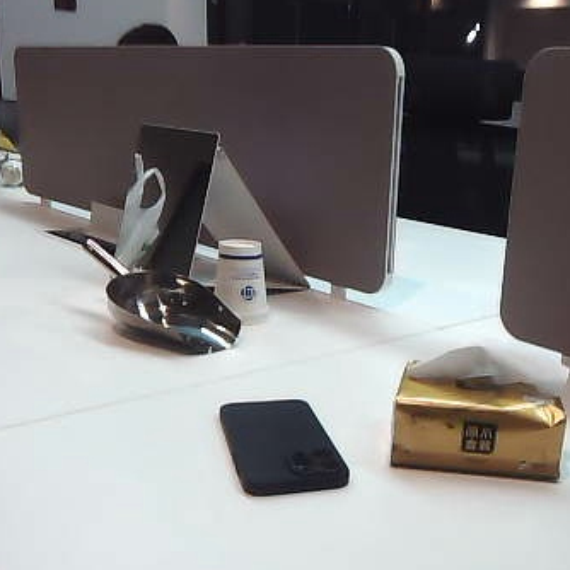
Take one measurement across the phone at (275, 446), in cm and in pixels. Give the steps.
Physical size: about 8.0 cm
Opposite edges: (230, 451), (330, 441)
Size in the image = sqrt((330 - 230)^2 + (451 - 441)^2) = 100 px
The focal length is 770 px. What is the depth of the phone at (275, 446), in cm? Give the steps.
Depth = focal length * physical size / size in the image = 770 * 8.0 / 100 = 61.6 cm
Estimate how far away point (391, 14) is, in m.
4.12
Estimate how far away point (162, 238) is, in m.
1.09
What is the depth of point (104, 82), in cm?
140.6
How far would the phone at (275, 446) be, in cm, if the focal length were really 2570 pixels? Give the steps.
Depth = focal length * physical size / size in the image = 2570 * 8.0 / 100 = 205.6 cm
